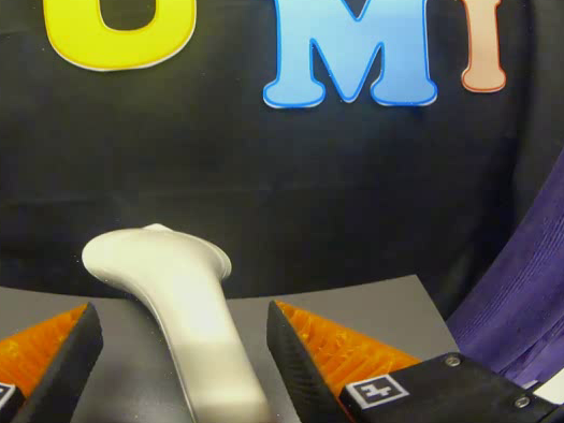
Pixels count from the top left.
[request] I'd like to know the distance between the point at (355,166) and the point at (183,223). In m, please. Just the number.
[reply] 0.384
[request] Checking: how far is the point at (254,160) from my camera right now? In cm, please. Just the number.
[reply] 66.7
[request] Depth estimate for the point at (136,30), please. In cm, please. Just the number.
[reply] 47.3
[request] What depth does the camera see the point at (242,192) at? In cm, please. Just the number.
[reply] 70.1
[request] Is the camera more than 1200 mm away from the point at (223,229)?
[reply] No.
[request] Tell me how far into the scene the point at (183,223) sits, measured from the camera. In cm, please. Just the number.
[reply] 70.4
